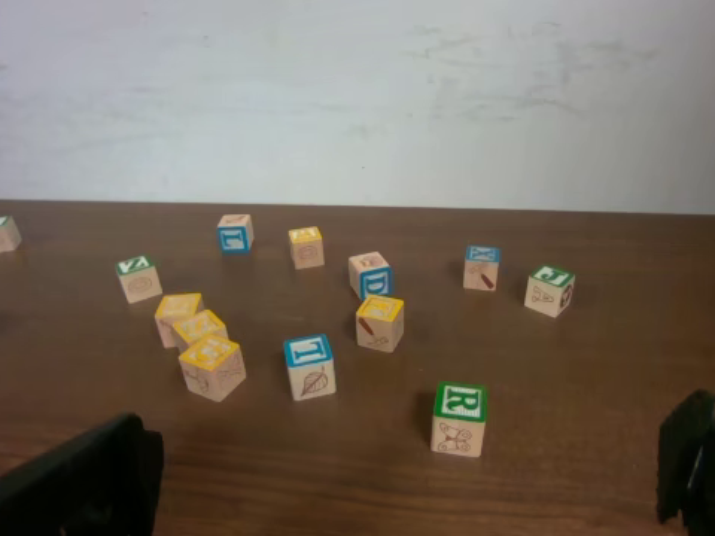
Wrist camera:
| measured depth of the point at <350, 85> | 55.8 centimetres |
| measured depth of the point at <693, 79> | 49.8 centimetres |
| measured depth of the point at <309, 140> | 59.8 centimetres |
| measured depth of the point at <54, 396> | 35.3 centimetres |
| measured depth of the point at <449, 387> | 29.7 centimetres |
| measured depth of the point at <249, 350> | 38.8 centimetres |
